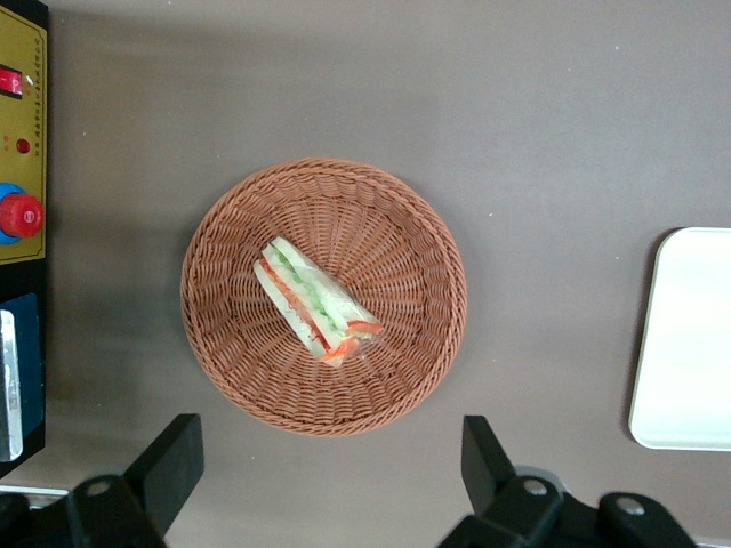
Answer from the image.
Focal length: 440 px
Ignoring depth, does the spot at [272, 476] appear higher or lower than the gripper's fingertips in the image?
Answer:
The spot at [272, 476] is lower in the image.
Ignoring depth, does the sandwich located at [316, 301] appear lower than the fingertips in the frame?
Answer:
No.
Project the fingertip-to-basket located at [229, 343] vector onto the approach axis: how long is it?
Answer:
Estimated 32.4 cm.
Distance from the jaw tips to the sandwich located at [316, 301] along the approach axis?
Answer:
26.3 cm forward.
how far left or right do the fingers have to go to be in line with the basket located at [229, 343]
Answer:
Estimate: 14.2 cm left.
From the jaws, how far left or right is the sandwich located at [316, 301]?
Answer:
Approximately 3.6 cm left.
